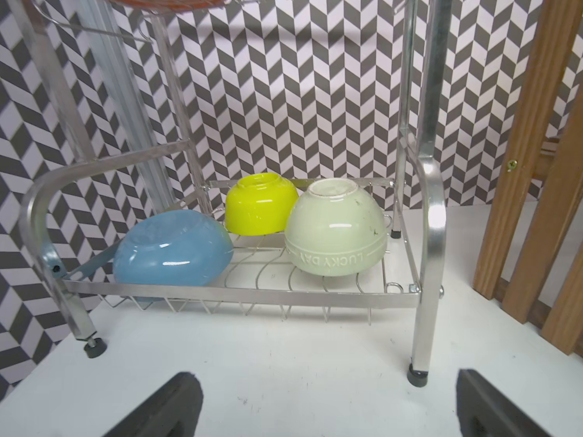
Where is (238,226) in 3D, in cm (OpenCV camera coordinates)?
(-6.7, 1.1, 34.5)

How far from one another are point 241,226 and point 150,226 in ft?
0.34

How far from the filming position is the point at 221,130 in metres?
0.49

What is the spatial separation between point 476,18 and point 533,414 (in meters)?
0.47

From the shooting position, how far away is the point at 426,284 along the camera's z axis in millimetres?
178

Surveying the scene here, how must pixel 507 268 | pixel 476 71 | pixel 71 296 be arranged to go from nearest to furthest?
pixel 71 296, pixel 507 268, pixel 476 71

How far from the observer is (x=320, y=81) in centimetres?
44.1

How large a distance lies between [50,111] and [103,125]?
0.08m

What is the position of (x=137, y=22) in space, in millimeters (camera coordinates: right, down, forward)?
(-240, -287, 427)

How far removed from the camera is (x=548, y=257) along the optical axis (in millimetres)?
213

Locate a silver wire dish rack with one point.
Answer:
[237,291]

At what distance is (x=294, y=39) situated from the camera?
41.8cm

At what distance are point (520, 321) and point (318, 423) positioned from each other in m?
0.22

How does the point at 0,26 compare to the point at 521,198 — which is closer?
the point at 521,198

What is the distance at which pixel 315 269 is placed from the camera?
25.4 cm

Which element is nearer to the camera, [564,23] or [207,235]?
[564,23]

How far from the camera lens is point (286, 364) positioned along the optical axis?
0.24m

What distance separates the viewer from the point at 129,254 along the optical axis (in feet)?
0.88
